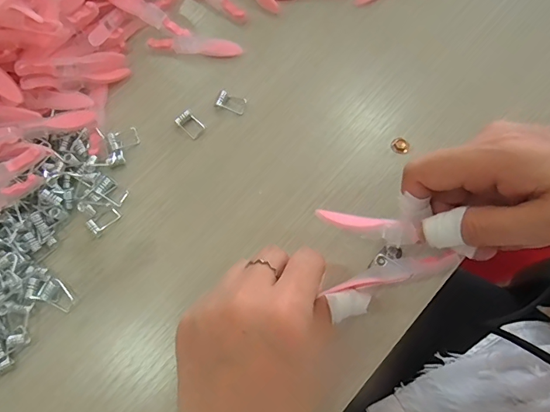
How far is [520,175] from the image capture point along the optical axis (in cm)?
19.6

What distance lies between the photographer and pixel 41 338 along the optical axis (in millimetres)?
259

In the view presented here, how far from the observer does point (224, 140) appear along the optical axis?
30.0 centimetres

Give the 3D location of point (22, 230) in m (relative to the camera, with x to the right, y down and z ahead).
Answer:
(-0.175, 0.017, 0.271)

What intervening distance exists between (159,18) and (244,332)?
0.889 feet

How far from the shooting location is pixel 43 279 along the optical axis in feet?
0.875

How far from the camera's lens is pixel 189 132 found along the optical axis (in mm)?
305

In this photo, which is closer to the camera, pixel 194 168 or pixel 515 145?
pixel 515 145

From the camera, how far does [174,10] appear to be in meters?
0.349

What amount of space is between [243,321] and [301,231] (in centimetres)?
9.8

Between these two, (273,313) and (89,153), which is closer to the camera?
(273,313)

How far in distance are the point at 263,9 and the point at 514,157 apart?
0.234m

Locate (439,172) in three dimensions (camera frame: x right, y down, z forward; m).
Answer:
(0.084, -0.017, 0.218)

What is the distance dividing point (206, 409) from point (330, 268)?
113 mm

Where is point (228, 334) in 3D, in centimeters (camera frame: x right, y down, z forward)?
(-2.2, 6.0, 19.0)

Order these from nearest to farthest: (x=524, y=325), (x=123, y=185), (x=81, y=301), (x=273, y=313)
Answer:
(x=273, y=313) → (x=81, y=301) → (x=123, y=185) → (x=524, y=325)

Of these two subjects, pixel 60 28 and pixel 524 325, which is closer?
pixel 60 28

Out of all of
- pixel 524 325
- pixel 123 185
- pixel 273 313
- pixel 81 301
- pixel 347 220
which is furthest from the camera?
pixel 524 325

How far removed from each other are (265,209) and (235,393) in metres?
0.128

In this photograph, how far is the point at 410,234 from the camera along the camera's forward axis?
0.236 metres

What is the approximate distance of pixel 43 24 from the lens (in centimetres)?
27.6

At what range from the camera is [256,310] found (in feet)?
0.623

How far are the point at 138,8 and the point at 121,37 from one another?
0.091 ft
